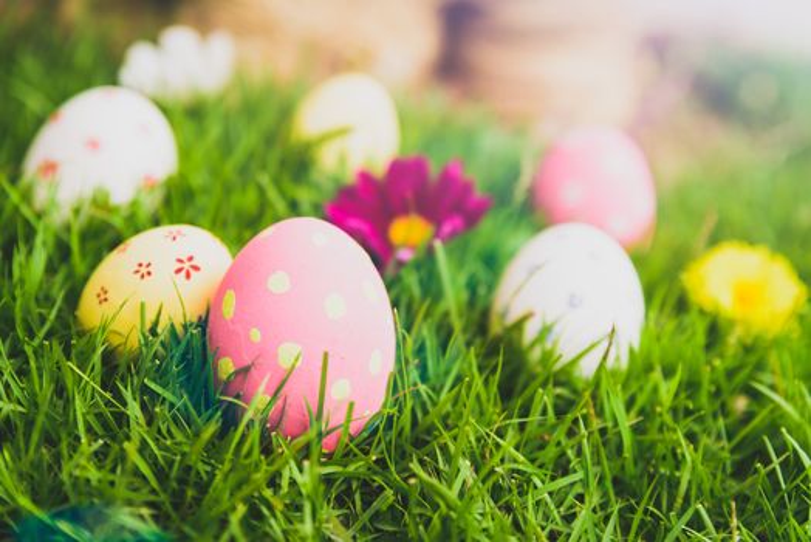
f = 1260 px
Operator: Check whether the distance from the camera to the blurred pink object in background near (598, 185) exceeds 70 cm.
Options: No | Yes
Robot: No
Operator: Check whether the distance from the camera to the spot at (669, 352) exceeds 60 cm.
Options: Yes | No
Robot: No
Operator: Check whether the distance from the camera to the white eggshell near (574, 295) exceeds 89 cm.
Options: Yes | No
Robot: No
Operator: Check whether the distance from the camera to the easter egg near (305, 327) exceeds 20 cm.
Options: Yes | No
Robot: Yes
